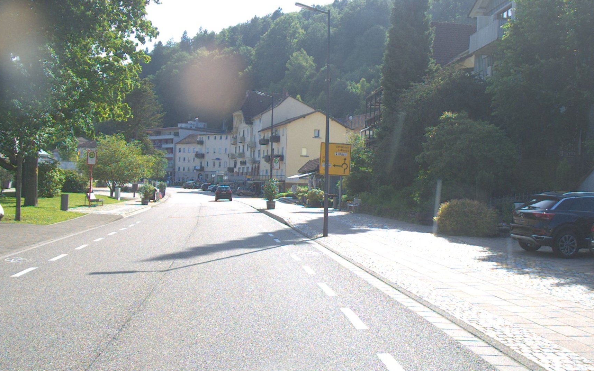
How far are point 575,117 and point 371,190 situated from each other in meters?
15.7

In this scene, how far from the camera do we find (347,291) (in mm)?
8392

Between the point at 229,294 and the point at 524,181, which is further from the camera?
the point at 524,181

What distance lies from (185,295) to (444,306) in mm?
3624

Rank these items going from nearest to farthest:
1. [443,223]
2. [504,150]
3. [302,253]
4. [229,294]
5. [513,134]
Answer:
1. [229,294]
2. [302,253]
3. [443,223]
4. [504,150]
5. [513,134]

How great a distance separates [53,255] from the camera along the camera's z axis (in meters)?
12.5

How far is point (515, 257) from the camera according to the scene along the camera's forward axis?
43.7 ft

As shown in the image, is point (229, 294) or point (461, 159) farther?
point (461, 159)

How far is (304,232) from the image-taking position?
19.9 metres

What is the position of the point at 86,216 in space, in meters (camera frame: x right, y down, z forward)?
(-9.55, 1.36, 25.39)

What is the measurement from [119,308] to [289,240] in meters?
9.67

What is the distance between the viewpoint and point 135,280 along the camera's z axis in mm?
9355

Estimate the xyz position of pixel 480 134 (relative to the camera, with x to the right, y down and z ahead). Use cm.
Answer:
(774, -206, 2345)

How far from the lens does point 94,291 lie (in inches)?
327

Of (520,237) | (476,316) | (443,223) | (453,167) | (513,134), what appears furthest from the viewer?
(513,134)

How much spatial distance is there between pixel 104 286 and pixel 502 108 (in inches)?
853

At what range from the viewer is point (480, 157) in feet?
77.3

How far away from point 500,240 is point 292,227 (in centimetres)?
793

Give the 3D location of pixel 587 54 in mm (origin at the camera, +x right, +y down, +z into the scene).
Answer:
(12255, -5263, 23466)

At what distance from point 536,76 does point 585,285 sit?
1706cm

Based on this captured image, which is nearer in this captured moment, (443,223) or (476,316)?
(476,316)

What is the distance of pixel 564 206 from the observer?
13805 mm

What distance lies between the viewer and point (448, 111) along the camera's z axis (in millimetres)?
25672
